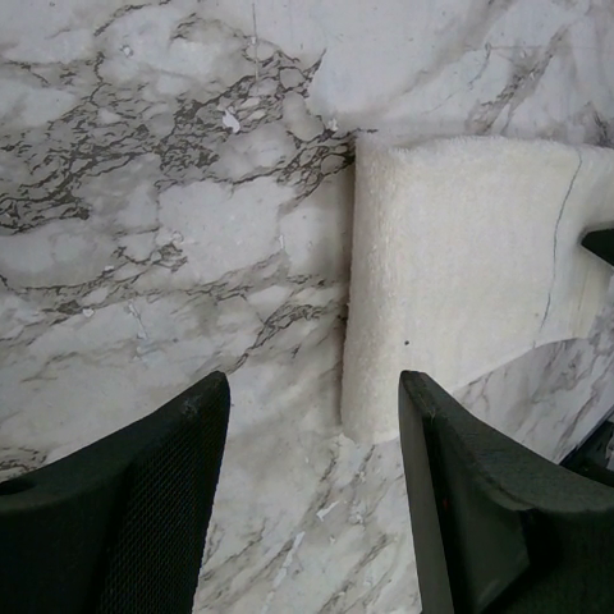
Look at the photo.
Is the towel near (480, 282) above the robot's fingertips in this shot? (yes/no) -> yes
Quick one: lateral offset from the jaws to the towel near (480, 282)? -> 0.094m to the right
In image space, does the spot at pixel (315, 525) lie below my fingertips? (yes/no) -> yes
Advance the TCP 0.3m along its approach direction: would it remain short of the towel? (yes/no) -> no
